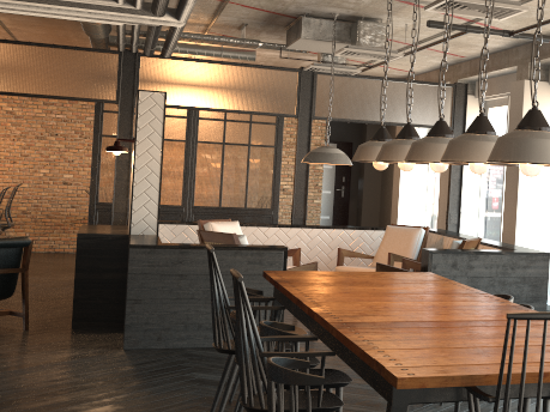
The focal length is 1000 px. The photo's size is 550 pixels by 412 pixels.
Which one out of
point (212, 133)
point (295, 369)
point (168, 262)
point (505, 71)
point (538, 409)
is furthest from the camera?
point (212, 133)

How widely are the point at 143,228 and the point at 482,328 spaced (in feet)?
18.5

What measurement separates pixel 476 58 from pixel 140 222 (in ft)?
17.7

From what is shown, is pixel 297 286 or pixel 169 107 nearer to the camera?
pixel 297 286

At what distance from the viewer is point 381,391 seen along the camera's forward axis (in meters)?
3.92

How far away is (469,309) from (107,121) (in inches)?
361

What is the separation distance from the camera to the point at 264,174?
46.3 feet

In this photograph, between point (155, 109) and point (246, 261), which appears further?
point (155, 109)

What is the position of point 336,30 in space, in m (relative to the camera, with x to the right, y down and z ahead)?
(0.62, -1.86, 11.05)

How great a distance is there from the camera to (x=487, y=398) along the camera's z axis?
352cm

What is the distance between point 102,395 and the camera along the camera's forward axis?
706 centimetres

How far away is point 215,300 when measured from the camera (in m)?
6.01

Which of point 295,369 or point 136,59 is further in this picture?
point 136,59

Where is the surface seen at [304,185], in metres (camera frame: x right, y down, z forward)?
(0.37, -0.26, 13.10)

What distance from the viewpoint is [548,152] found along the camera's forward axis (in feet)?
12.4

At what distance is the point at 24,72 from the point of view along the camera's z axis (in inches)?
499

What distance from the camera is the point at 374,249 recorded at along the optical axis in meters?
12.5

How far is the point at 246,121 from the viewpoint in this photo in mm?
14030

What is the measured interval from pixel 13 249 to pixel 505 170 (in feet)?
19.6

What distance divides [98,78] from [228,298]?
22.8ft

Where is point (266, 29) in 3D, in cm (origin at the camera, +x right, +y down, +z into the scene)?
(-8, -207, 1244)

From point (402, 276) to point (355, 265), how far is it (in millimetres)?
5431

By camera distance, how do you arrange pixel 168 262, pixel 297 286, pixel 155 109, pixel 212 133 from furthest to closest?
1. pixel 212 133
2. pixel 155 109
3. pixel 168 262
4. pixel 297 286
